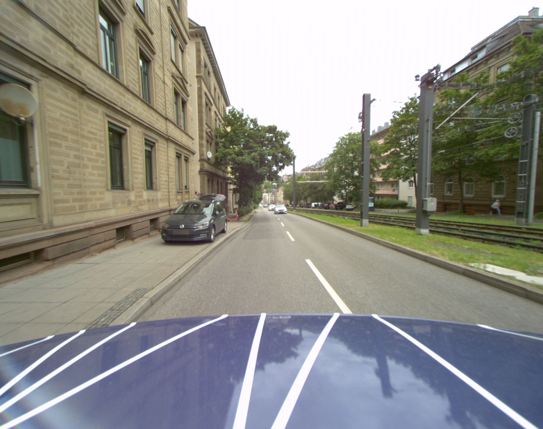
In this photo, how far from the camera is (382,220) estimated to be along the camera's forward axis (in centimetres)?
1846

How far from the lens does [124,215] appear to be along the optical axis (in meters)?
7.27

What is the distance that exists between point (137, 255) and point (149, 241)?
2476 millimetres

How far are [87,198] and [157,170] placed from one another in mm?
4180

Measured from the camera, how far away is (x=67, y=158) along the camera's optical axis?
16.3 feet

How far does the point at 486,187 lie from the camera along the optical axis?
23664mm

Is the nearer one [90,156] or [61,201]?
[61,201]

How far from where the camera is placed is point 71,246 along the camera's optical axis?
5097 mm

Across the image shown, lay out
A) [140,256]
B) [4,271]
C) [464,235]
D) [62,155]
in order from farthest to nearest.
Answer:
[464,235]
[140,256]
[62,155]
[4,271]

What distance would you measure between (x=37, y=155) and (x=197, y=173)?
1368cm

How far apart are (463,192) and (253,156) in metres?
21.5

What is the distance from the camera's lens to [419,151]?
8810 millimetres

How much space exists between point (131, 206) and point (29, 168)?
11.5 ft

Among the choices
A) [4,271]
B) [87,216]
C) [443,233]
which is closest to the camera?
[4,271]

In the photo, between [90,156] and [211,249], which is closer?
[90,156]

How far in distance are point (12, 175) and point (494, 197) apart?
111 feet

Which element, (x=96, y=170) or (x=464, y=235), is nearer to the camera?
(x=96, y=170)

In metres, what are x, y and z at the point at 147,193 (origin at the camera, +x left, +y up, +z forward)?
(5.43, 0.91, 9.17)

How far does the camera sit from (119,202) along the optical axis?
276 inches

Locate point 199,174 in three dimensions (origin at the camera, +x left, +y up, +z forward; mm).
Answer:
(6060, 3343, 17726)

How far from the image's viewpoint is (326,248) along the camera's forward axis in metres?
8.19

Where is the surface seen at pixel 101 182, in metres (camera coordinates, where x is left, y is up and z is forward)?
(5.03, 0.95, 6.17)

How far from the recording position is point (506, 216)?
68.7 feet
